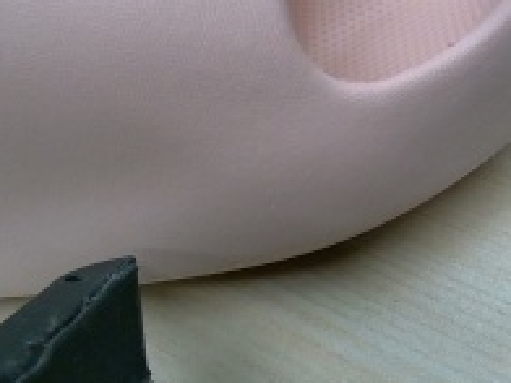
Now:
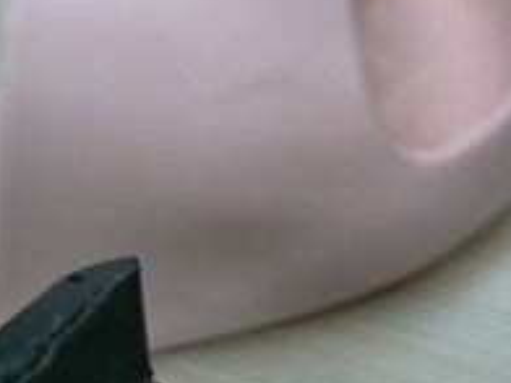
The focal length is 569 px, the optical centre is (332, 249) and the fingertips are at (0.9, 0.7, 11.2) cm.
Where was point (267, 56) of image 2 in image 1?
out of view
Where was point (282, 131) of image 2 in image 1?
[155, 21]
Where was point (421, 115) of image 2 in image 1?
[370, 44]
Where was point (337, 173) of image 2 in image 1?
[230, 92]
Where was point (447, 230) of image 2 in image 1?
[377, 195]
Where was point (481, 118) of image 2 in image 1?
[444, 50]
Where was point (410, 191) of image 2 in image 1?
[331, 132]
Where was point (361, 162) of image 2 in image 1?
[264, 83]
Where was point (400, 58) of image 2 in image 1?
out of view
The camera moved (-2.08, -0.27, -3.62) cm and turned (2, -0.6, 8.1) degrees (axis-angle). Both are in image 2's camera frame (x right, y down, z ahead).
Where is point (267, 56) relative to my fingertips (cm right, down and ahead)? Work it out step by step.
Match in image 1: out of view, so can't triangulate
Depth by eye: about 12.2 cm
Right of the camera = (x - centre x) * depth / focal length = (267 - 332) * 12.2 / 569 = -1.4 cm
Down from the camera = (y - centre y) * depth / focal length = (56 - 249) * 12.2 / 569 = -4.1 cm
Offset = (right, down, depth) - fingertips = (-1.4, -4.1, 12.2) - (0.9, 0.7, 11.2) = (-2.3, -4.8, 1.0) cm
Between the fingers? no
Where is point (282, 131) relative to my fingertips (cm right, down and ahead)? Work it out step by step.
Match in image 1: (155, 21)
Lens distortion: small
Without the rotation = (155, 21) rotated by (-2, 0.6, -8.1) degrees = (135, 71)
Disparity in x = 135 - 282 = -147 px
Pixels from centre = 135 - 332 = -197 px
Depth = (focal length * move right - pixels from centre * move ahead) / disparity = (569 * (-2.08) - (-197) * (-3.62)) / (-147) = (-1183.52 - 713.14) / (-147) = -1896.66 / (-147) = 12.9 cm
Right of the camera = (x - centre x) * depth / focal length = (282 - 332) * 12.9 / 569 = -1.1 cm
Down from the camera = (y - centre y) * depth / focal length = (131 - 249) * 12.9 / 569 = -2.7 cm
Offset = (right, down, depth) - fingertips = (-1.1, -2.7, 12.9) - (0.9, 0.7, 11.2) = (-2.0, -3.4, 1.7) cm
Between the fingers? no
